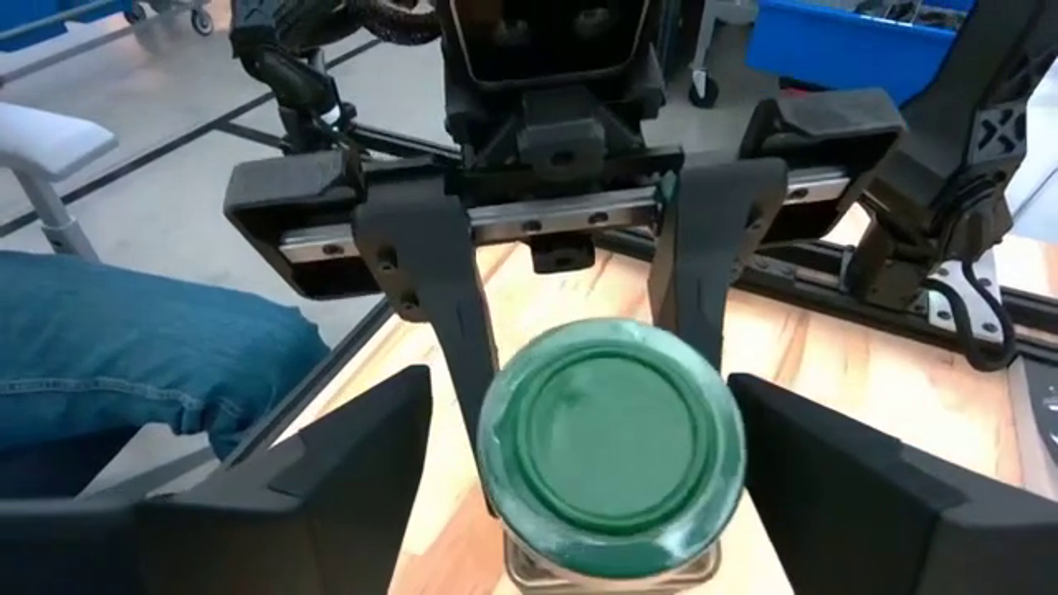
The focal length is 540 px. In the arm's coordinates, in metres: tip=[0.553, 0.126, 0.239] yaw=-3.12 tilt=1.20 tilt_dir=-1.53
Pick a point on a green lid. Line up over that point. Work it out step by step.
Green lid: at (612, 428)
Where the gripper would land: (583, 392)
Gap right in the image ≈ 0.003 m
Gap up in the image ≈ -0.018 m
Image right, in the arm's axes = (cos(yaw), sin(yaw)) = (cos(-3.12), sin(-3.12)) = (-1.000, -0.022)
Image up, in the arm's axes = (-sin(yaw), cos(yaw)) = (0.022, -1.000)
Move = gap right × image right + gap up × image up = 0.003 × (-1.000, -0.022) + (-0.018) × (0.022, -1.000) = (-0.003, 0.018) m
Target = tip + move = (0.553, 0.126) + (-0.003, 0.018) = (0.550, 0.144) m
Distance to move = √((-0.003)² + 0.018²) = 0.018 m
Lined up before moving (within 0.02 m)? 0.018 < 0.02, so yes
